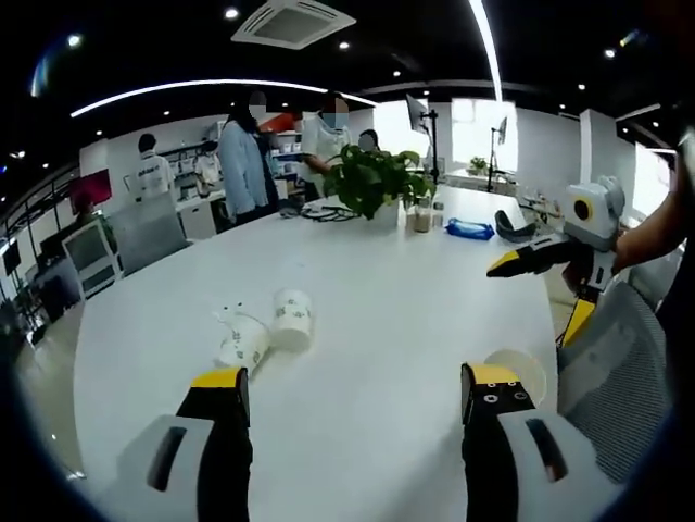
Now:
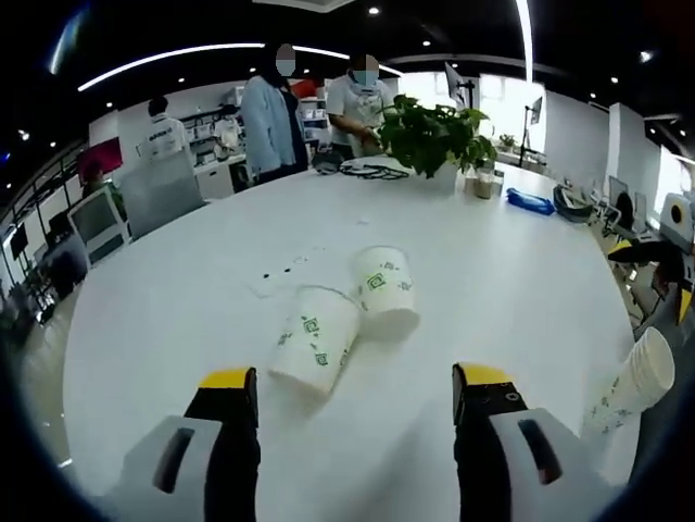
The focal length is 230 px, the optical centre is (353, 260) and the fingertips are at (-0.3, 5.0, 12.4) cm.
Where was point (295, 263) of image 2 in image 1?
[246, 299]
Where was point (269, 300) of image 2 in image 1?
[223, 325]
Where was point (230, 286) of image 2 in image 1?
[202, 315]
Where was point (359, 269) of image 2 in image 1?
[277, 303]
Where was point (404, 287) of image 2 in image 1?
[298, 315]
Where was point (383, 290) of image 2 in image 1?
[284, 318]
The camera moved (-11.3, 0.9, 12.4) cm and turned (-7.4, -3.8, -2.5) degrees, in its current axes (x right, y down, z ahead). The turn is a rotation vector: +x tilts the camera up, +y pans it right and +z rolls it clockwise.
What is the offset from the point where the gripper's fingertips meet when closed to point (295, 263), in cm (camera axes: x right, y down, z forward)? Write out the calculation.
Same point in image 1: (246, 299)
Lens distortion: too large to triangulate
Estimated depth ≈ 35.8 cm
Right of the camera = (x - centre x) * depth / focal length = (295 - 353) * 35.8 / 230 = -9.0 cm
Down from the camera = (y - centre y) * depth / focal length = (263 - 260) * 35.8 / 230 = 0.5 cm
From the fingertips = (right, down, depth) - fingertips = (-9.0, 0.5, 35.8) - (-0.3, 5.0, 12.4) = (-8.7, -4.5, 23.4) cm
Between the fingers? no
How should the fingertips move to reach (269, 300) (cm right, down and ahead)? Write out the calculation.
Same point in image 1: (223, 325)
Lens distortion: too large to triangulate
Estimated depth ≈ 28.8 cm
Right of the camera ≈ -11.0 cm
Down from the camera ≈ 5.3 cm
From the fingertips = (right, down, depth) - fingertips = (-11.0, 5.3, 28.8) - (-0.3, 5.0, 12.4) = (-10.7, 0.3, 16.4) cm
Between the fingers? no
